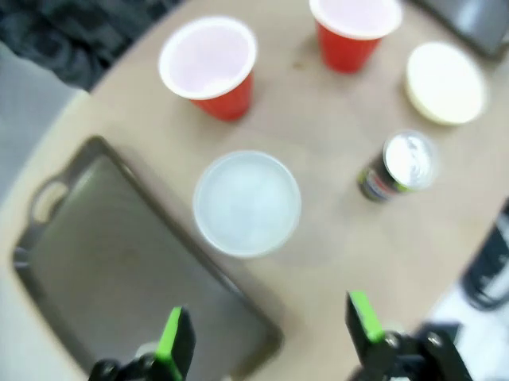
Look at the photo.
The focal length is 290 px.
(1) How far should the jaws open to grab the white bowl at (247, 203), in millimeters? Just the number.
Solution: 115
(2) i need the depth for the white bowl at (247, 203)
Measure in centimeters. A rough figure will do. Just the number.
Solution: 35
